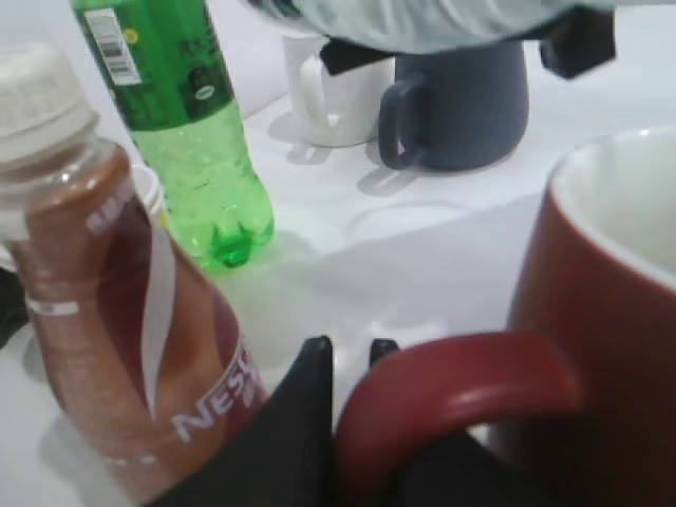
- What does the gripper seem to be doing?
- It seems to be reaching for or grasping a mug by its handle.
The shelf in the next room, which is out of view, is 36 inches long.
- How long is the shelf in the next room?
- 36 inches
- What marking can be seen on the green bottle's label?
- There is a white barcode with black lines on the label.
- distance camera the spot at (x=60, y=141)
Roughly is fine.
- 12 cm
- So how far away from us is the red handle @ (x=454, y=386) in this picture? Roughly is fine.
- 7 cm
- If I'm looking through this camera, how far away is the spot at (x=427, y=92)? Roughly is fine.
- 32 cm
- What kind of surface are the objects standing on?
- A plain white surface
